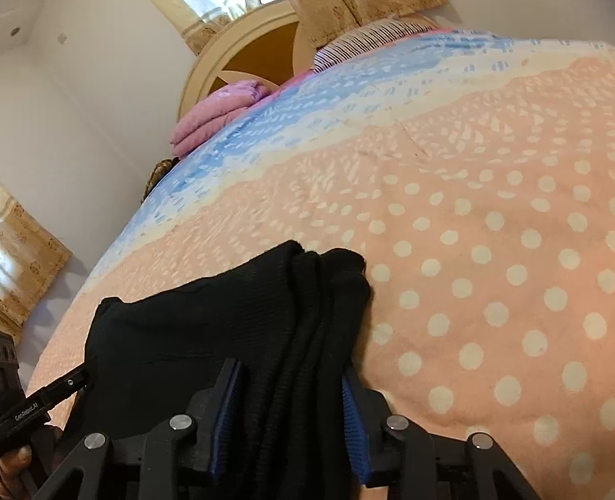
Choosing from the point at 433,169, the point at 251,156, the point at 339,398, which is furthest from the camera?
the point at 251,156

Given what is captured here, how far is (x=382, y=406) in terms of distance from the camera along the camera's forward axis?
81mm

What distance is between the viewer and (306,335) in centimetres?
12.0

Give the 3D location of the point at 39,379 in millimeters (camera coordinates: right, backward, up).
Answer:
(-683, -457, -300)

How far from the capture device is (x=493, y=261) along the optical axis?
0.098 meters

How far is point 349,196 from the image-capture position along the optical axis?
0.202 metres

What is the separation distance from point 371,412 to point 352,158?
0.757 feet

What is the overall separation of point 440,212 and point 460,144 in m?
0.085

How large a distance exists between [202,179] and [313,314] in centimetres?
62.3

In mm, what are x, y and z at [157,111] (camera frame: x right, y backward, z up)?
(-1067, -1801, 1062)

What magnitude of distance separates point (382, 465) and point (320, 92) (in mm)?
793

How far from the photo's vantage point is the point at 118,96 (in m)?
1.697

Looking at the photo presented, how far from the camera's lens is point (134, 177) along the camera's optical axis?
2.126 metres

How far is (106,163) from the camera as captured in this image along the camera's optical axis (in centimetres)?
189.9

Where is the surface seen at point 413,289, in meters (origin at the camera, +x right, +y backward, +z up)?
(0.043, -0.114, -0.015)

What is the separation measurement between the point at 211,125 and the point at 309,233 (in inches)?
57.58

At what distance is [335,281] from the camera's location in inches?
5.30

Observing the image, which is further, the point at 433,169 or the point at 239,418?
the point at 433,169

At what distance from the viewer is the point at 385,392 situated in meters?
0.092

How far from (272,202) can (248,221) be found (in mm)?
30

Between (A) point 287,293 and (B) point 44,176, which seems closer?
(A) point 287,293

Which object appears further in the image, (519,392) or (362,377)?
(362,377)

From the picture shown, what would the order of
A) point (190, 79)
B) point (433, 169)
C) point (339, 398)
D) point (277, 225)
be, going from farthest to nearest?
point (190, 79) → point (277, 225) → point (433, 169) → point (339, 398)
